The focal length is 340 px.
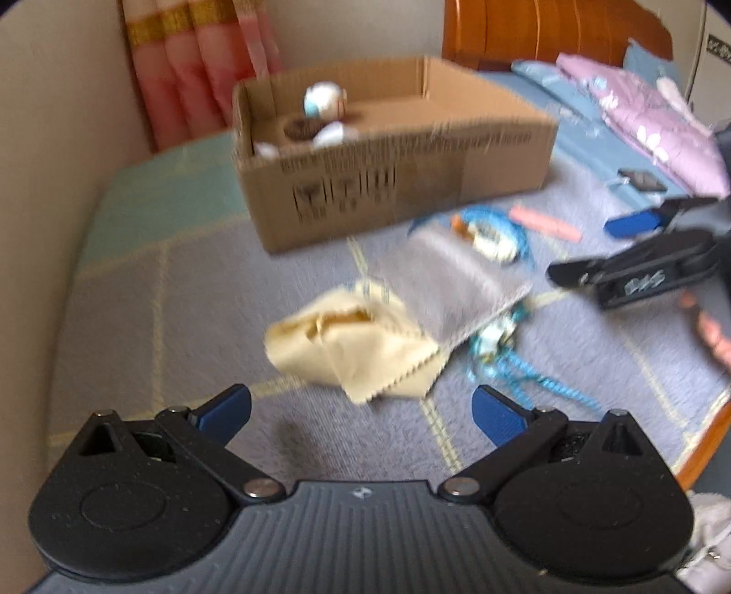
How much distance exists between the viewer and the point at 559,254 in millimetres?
234

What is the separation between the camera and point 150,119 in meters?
0.542

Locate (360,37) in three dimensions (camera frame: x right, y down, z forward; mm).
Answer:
(-5, -914, 888)

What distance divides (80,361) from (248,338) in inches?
5.64

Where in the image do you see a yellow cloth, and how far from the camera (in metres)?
[360,352], 0.165 metres

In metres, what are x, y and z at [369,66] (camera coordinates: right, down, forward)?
(0.010, -0.305, 0.354)

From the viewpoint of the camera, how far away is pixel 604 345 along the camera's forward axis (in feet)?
0.604

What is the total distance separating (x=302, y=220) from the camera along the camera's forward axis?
0.721 feet

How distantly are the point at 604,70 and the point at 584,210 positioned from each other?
3.189 ft

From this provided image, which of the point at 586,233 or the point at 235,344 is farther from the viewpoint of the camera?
the point at 586,233

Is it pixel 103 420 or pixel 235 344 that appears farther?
pixel 235 344

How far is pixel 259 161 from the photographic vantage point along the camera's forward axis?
0.578 feet

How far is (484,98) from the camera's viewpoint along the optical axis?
29.5cm

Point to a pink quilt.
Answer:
(648,128)

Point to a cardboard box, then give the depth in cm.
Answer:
[411, 182], 22.4 cm

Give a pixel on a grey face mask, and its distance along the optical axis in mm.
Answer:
[450,283], 181 mm

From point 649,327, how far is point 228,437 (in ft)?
0.909

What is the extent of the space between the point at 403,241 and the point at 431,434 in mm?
123

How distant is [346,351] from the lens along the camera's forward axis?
0.162m

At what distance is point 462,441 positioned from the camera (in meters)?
0.157

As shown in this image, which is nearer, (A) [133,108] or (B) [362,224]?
(B) [362,224]
